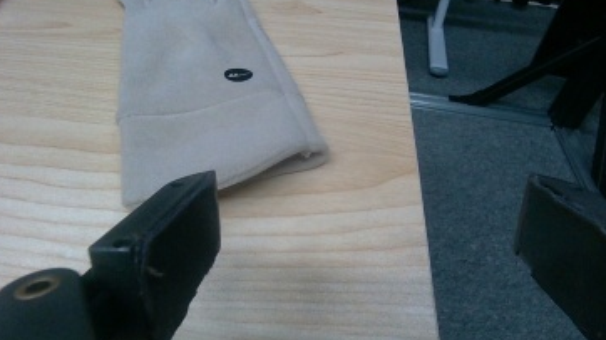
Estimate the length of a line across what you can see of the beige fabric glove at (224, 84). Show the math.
Physical size ≈ 8.8 cm
Opposite edges: (119, 91), (293, 80)
Size in the image = sqrt((293 - 119)^2 + (91 - 80)^2) = 174 px
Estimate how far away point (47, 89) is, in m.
0.19
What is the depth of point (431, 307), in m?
0.13
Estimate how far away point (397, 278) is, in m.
0.13
